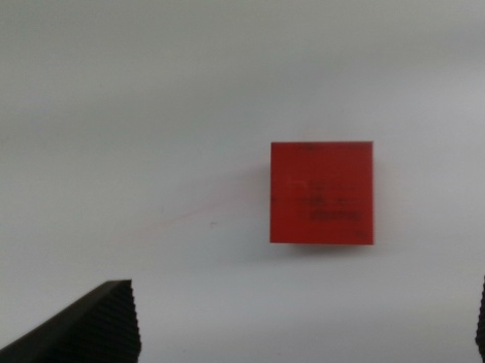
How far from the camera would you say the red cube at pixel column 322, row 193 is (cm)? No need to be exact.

The red cube at pixel column 322, row 193 sits about 23 cm away.

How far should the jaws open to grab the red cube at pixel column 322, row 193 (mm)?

It's about 50 mm across.

